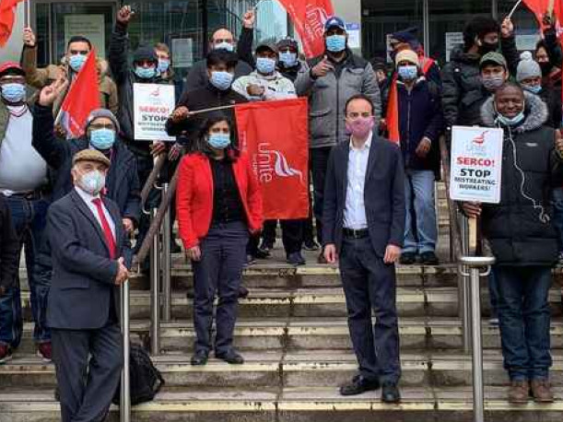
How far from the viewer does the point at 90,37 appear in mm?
17268

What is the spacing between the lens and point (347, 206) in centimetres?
749

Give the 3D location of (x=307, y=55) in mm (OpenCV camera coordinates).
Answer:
(260, -1565, 10169)

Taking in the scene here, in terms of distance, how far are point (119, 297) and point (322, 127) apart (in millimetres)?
2949

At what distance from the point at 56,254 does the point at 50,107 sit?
129 centimetres

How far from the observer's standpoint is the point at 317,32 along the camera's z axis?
33.0 ft

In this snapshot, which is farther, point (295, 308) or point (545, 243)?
point (295, 308)

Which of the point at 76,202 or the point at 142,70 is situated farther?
the point at 142,70

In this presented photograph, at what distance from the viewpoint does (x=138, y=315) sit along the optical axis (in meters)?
8.67

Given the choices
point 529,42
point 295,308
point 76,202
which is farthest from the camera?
point 529,42

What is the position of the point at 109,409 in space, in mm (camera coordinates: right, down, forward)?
(-1203, 1386, 7029)

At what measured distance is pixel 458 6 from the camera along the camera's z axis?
17009 millimetres

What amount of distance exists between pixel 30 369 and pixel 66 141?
179 cm

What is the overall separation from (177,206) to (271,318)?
149 centimetres

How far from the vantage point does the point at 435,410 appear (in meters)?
7.15

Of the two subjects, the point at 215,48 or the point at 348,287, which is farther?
the point at 215,48

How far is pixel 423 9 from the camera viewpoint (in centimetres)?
1697

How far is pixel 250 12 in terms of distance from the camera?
31.4 ft

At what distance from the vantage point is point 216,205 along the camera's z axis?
25.3 ft

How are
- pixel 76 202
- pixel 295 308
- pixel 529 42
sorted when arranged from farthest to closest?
1. pixel 529 42
2. pixel 295 308
3. pixel 76 202

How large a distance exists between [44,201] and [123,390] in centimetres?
189

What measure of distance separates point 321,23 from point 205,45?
7.30m

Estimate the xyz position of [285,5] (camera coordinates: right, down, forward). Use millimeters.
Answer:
(37, -2057, 10075)
